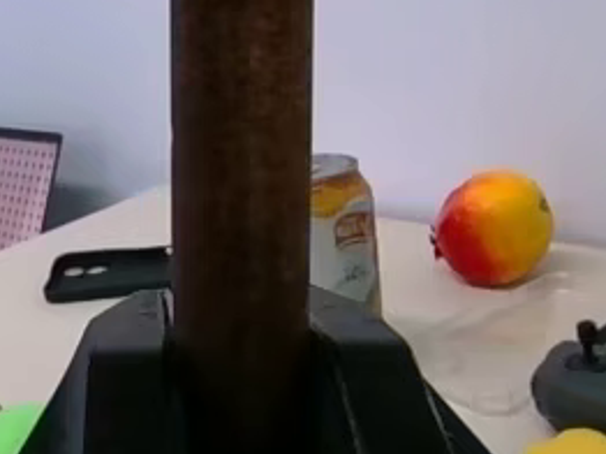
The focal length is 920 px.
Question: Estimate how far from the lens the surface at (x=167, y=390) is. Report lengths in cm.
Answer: I'd estimate 7.3 cm.

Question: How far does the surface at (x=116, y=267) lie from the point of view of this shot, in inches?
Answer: About 28.0 in.

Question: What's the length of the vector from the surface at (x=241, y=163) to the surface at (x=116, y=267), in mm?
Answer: Straight line: 650 mm.

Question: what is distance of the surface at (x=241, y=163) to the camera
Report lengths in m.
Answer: Its depth is about 0.077 m.

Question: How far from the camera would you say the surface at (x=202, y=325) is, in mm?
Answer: 78 mm from the camera.

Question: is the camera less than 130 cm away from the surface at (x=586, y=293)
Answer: Yes.

